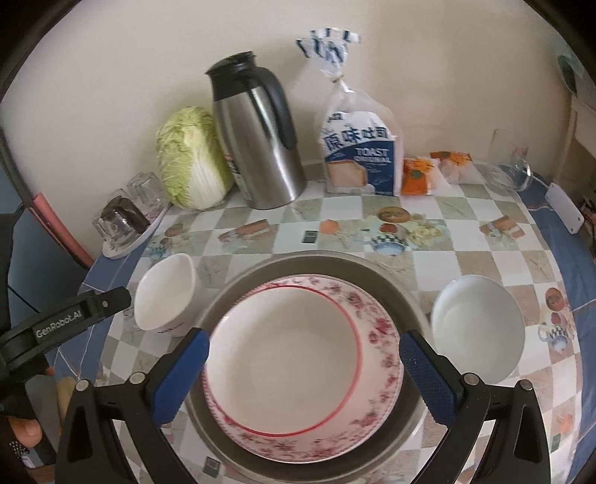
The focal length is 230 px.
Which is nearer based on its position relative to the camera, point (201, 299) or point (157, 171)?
point (201, 299)

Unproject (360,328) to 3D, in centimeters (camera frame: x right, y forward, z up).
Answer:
(5.6, 20.7, -6.3)

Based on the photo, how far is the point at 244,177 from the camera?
1.174ft

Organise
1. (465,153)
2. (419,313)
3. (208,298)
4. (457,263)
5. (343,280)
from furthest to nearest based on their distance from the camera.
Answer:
(465,153) > (208,298) > (457,263) > (343,280) > (419,313)

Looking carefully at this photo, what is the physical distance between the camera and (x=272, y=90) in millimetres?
223

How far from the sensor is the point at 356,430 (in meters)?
0.138

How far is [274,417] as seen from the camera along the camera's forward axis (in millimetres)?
163

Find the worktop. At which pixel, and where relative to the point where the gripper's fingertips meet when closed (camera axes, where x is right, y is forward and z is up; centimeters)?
(466,242), offset (23.8, 14.1, 6.5)

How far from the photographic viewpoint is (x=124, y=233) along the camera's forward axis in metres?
0.436

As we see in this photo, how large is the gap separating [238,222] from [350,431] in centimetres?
36.5

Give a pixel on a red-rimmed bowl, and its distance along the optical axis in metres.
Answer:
(283, 369), 0.193 metres

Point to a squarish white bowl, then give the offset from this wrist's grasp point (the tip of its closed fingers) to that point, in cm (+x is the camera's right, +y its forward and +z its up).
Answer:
(166, 294), offset (-21.2, 18.0, -1.4)

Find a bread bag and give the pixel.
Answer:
(360, 156)

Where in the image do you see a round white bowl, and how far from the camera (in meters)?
(479,328), 0.186 meters

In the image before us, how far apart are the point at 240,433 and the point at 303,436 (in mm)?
53

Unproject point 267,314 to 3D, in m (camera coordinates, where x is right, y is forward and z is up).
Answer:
(-0.030, 0.193, -0.045)

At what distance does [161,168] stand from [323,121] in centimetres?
30.0

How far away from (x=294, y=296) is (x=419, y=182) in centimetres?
29.5

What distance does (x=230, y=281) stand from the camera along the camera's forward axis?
251 mm

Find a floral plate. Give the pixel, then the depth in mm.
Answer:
[380,335], 189 mm

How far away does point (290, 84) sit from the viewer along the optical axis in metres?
0.345

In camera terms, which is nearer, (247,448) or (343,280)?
(247,448)

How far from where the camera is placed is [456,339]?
0.622 feet
